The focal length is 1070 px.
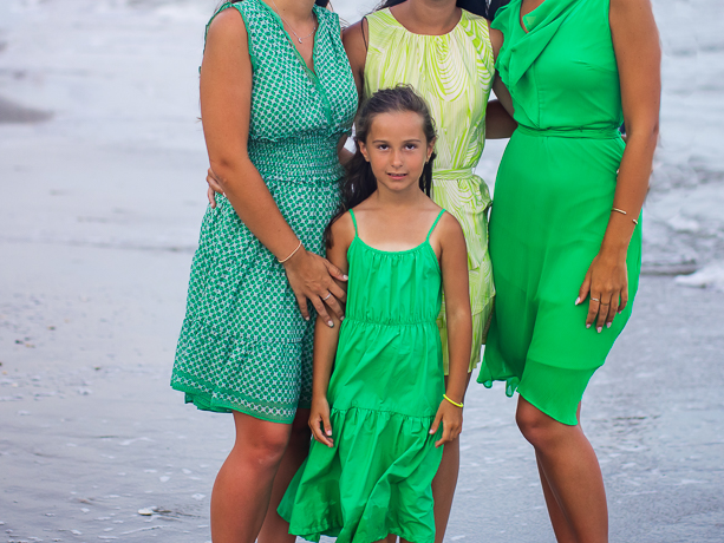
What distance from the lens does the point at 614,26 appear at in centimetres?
275

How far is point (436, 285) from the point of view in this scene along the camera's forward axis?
276cm

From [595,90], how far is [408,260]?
675 mm

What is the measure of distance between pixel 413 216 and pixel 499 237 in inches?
12.5

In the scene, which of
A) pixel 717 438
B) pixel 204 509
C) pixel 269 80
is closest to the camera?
pixel 269 80

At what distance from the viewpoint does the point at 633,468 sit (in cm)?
398

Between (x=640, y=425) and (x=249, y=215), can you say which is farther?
(x=640, y=425)

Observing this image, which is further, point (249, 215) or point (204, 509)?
point (204, 509)

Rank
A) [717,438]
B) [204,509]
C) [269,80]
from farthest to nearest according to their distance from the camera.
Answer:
[717,438] > [204,509] > [269,80]

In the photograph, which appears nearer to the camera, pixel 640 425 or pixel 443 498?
pixel 443 498

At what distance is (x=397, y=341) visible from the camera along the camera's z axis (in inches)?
108

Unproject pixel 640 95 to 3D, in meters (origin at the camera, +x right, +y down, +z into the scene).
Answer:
(0.72, -0.46, 2.75)

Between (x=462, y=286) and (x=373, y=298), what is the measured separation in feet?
0.76

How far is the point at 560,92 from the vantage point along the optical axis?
283 cm

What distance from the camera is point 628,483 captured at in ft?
12.7

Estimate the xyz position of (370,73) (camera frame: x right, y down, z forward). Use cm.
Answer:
(2, -54, 292)

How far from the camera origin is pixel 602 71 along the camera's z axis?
2786 mm

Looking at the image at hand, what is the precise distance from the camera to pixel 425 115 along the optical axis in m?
2.73

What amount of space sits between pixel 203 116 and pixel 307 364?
72cm

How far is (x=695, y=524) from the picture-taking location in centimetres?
355

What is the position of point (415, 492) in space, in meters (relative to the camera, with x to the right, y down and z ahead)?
(0.14, 0.56, 2.76)

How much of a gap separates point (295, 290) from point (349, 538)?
65 cm

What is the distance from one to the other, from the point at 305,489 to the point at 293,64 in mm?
1107
